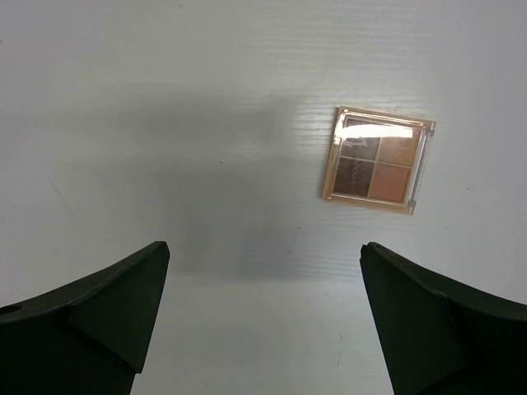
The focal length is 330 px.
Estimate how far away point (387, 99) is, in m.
0.23
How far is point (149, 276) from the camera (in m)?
0.13
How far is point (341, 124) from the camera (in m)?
0.23
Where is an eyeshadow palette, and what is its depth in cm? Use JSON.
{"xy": [377, 152], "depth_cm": 22.9}
